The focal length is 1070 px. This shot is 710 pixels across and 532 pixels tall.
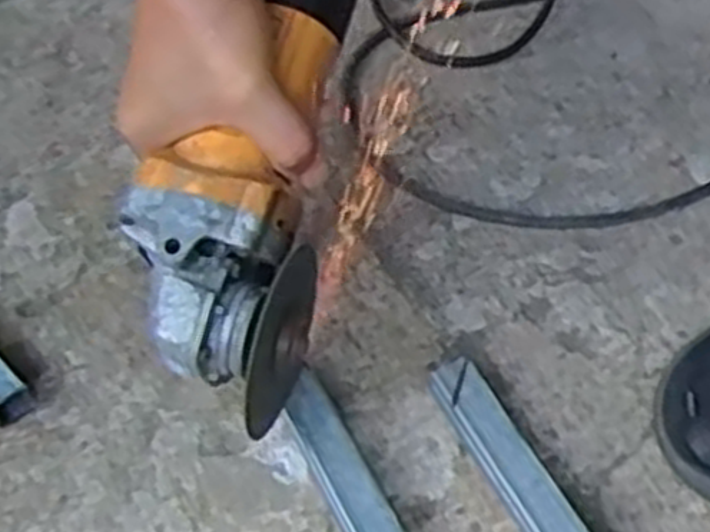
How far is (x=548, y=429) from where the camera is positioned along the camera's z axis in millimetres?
506

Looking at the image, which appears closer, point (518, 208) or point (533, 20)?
point (518, 208)

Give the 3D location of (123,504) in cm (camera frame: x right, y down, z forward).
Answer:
(-10.5, 10.7, 49.0)

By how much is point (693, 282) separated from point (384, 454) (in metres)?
0.19

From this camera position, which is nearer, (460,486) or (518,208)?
(460,486)

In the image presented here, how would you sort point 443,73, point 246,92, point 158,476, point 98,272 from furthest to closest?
point 443,73 → point 98,272 → point 158,476 → point 246,92

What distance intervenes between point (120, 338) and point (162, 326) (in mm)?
106

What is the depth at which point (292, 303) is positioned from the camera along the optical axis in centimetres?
45.3

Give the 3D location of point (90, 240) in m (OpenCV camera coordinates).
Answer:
(-0.146, -0.014, 0.585)

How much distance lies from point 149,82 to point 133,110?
0.73 inches

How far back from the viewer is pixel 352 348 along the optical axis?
53.9 cm

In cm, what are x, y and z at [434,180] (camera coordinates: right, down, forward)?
(4.5, -4.9, 60.6)

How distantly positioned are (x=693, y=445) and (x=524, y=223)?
15.7cm

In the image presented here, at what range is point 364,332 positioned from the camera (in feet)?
1.79

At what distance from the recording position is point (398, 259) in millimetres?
573

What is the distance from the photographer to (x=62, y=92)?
2.169 ft

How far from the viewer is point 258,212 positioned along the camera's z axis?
0.45 m

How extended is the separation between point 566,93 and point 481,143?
0.223ft

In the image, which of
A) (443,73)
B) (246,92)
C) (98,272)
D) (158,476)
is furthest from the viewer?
(443,73)

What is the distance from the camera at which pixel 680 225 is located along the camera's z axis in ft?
1.91

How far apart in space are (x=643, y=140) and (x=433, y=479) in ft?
0.82

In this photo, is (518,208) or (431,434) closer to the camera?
(431,434)

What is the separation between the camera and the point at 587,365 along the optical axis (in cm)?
52.9
